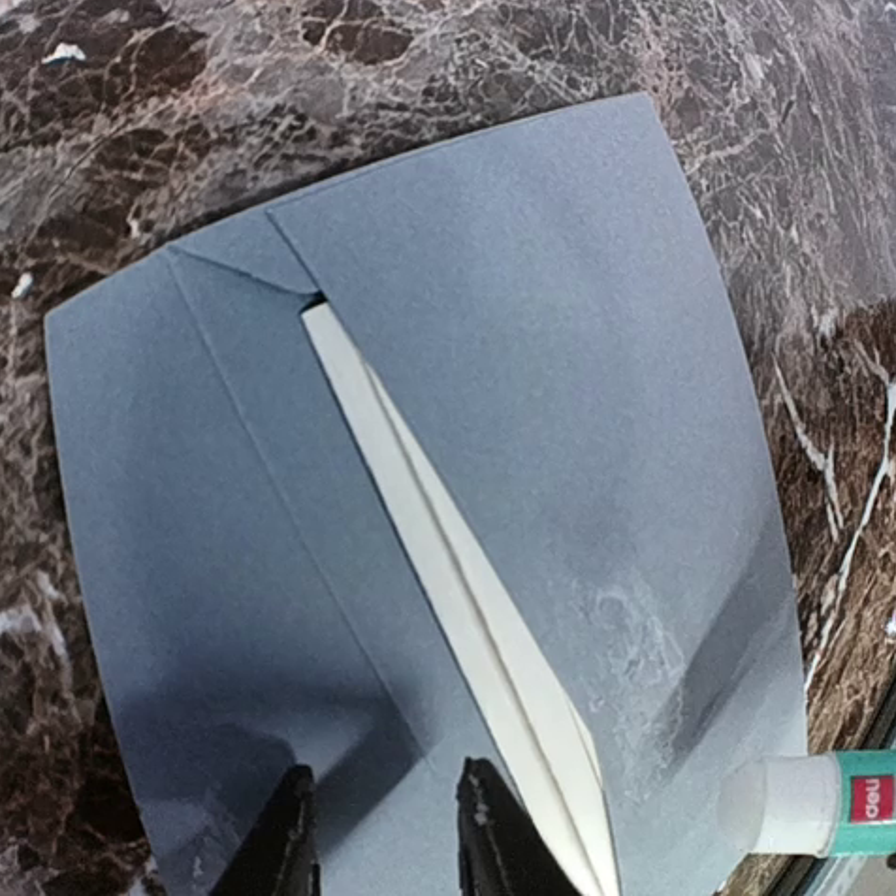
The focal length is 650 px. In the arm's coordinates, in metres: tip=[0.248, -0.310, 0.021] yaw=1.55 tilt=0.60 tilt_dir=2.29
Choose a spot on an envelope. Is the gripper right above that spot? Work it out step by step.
Envelope: pixel (518, 273)
Where the gripper would land: (373, 771)
Gap right in the image: about 0.028 m
Gap up in the image: about 0.084 m
Image right, in the arm's axes = (cos(yaw), sin(yaw)) = (cos(1.55), sin(1.55)) = (0.021, 1.000)
Image up, in the arm's axes = (-sin(yaw), cos(yaw)) = (-1.000, 0.021)
Move = gap right * image right + gap up * image up = 0.028 * (0.021, 1.000) + 0.084 * (-1.000, 0.021) = (-0.083, 0.030) m
Target = tip + move = (0.248, -0.310) + (-0.083, 0.030) = (0.165, -0.280) m
Length of the move = sqrt((-0.083)^2 + 0.030^2) = 0.088 m
Lined up (within 0.02 m)? 0.088 >= 0.02, so no
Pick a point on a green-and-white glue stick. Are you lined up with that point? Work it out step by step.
Green-and-white glue stick: pixel (840, 802)
Where the gripper would land: (373, 771)
Gap right in the image: about 0.074 m
Gap up in the image: about -0.014 m
Image right, in the arm's axes = (cos(yaw), sin(yaw)) = (cos(1.55), sin(1.55)) = (0.021, 1.000)
Image up, in the arm's axes = (-sin(yaw), cos(yaw)) = (-1.000, 0.021)
Move = gap right * image right + gap up * image up = 0.074 * (0.021, 1.000) + (-0.014) * (-1.000, 0.021) = (0.016, 0.074) m
Target = tip + move = (0.248, -0.310) + (0.016, 0.074) = (0.264, -0.236) m
Length of the move = sqrt(0.016^2 + 0.074^2) = 0.076 m
Lined up (within 0.02 m)? 0.076 >= 0.02, so no
